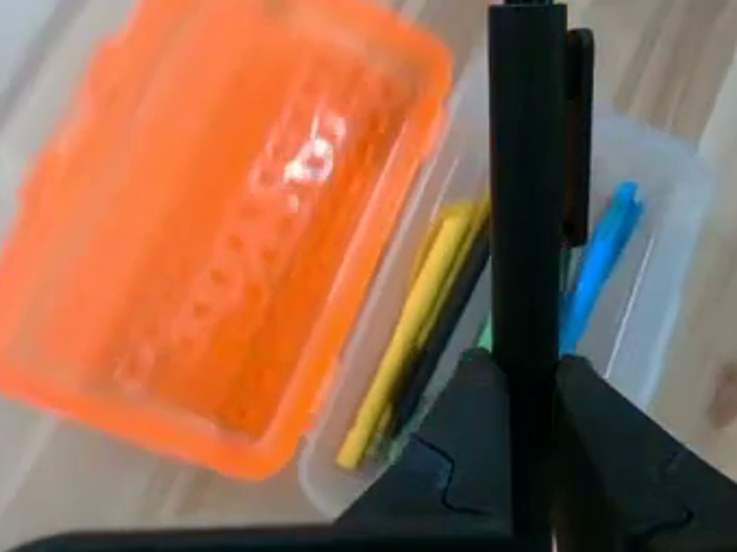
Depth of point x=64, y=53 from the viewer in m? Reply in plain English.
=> Close to 0.360 m.
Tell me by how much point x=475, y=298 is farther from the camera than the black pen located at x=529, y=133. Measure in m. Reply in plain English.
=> Approximately 0.247 m.
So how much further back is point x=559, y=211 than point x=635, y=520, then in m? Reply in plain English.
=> Point x=559, y=211 is farther by 0.034 m.
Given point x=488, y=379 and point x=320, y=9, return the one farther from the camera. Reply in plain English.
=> That would be point x=320, y=9.
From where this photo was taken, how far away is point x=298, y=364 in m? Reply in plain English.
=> Maybe 0.334 m.
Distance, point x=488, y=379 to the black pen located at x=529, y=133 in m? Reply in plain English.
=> Somewhere around 0.033 m.
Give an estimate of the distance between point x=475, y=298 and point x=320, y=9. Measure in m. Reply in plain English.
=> Close to 0.156 m.
